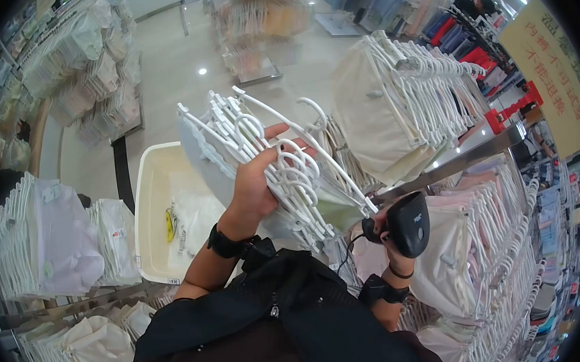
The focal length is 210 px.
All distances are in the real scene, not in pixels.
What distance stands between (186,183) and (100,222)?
48.7cm

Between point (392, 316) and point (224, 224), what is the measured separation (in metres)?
0.355

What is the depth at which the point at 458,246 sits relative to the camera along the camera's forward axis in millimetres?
317

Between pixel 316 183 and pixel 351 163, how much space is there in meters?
0.382

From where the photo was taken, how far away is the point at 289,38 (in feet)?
4.073

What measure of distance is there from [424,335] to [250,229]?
58.9 centimetres

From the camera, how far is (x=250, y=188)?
258mm

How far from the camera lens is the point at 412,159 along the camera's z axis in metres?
0.379

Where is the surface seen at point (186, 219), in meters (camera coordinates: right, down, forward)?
(-0.510, 0.187, 0.941)

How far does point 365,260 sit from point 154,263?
85.8cm

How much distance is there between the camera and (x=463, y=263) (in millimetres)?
306

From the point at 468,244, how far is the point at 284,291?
414mm

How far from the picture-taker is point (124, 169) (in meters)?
1.439

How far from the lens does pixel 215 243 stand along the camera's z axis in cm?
28.4

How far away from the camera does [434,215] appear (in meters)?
0.361

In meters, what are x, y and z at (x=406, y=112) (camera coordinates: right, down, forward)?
(0.241, -0.143, 0.372)

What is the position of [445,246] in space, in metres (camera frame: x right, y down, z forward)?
(0.331, 0.134, 0.342)

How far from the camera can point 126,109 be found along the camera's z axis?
113.2cm
